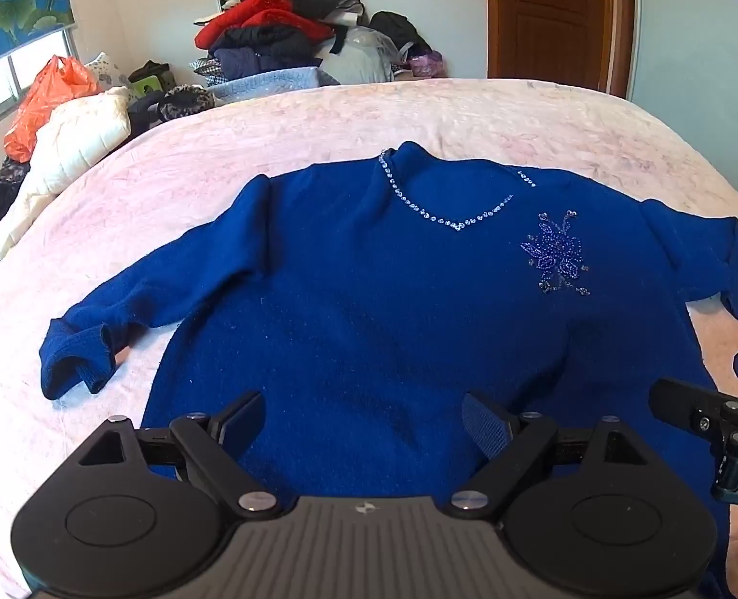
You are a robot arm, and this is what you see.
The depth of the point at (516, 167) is 36 centimetres.
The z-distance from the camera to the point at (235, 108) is 64 centimetres.
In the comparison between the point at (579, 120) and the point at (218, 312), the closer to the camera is the point at (218, 312).
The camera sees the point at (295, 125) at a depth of 51 centimetres.
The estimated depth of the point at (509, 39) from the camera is 171 centimetres.
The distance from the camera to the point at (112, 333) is 23 centimetres.
